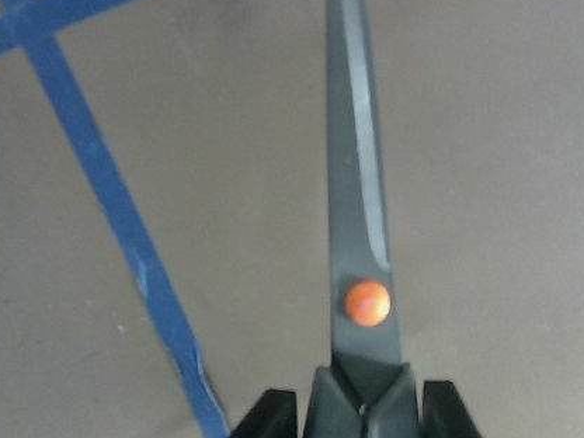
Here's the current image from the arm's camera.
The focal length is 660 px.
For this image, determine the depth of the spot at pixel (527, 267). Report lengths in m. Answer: 0.219
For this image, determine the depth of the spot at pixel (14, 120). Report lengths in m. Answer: 0.202
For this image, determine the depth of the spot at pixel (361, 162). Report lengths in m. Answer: 0.149
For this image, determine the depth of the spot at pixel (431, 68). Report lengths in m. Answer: 0.205
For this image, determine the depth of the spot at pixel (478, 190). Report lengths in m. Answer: 0.213
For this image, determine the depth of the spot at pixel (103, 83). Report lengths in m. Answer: 0.201
